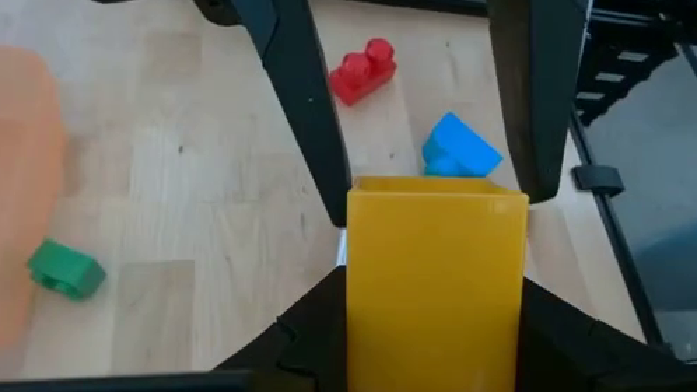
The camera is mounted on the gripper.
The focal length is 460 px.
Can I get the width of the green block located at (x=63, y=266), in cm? I'd say 3 cm.
